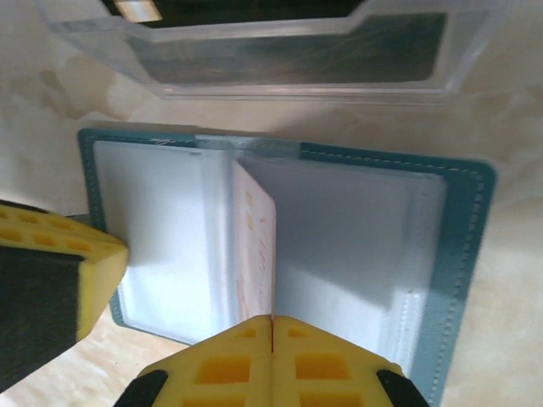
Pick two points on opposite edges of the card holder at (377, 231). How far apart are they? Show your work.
Actual span ≈ 15.9 cm
Edges: (89, 191), (467, 286)
Span in the image = √((467 - 89)² + (286 - 191)²) = 390 px
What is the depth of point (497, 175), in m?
0.103
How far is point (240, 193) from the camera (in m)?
0.122
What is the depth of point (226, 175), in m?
0.125
